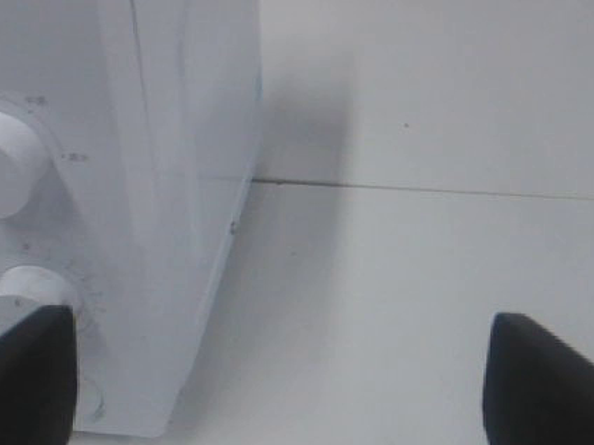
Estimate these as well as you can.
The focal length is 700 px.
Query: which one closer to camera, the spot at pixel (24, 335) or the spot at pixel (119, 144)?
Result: The spot at pixel (24, 335) is in front.
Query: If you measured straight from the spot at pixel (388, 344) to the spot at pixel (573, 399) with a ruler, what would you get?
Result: It's about 32.2 cm.
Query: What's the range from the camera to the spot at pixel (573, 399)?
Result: The depth is 10.6 cm.
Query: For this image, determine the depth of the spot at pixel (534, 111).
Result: Its depth is about 62.7 cm.
